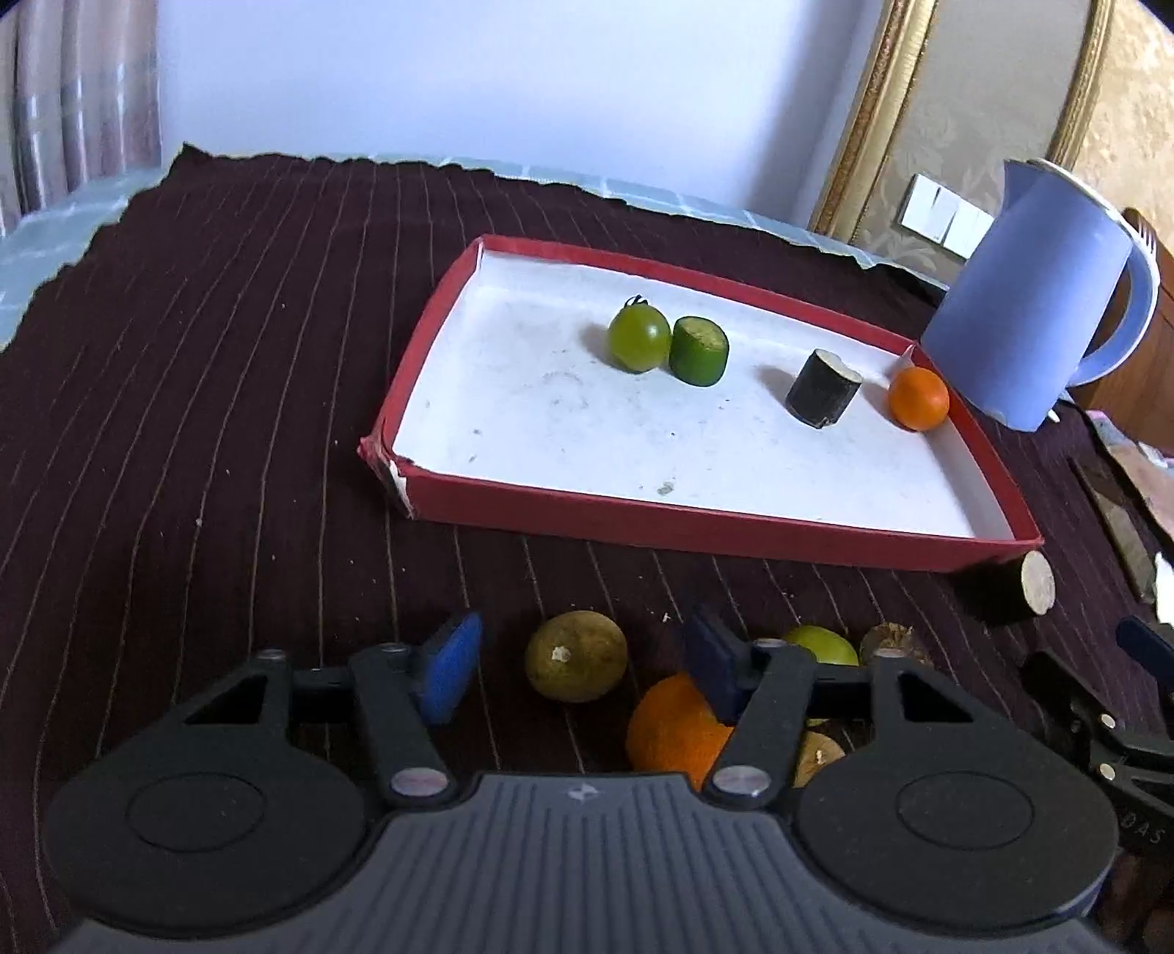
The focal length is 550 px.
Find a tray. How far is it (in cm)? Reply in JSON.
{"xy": [660, 517], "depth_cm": 18.5}
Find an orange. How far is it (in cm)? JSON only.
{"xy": [674, 726], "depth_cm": 13.3}
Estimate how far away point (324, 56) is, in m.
0.608
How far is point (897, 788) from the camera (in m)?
0.052
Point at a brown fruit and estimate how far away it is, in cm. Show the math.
Pixel: (576, 656)
Opposite edges: (524, 657), (629, 657)
Size in pixels = 629 − 524 = 105 px
Actual size ≈ 3.0 cm
Depth = focal length × actual size ÷ size in pixels = 550 × 3.0 ÷ 105 = 15.7 cm
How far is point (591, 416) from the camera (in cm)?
25.1
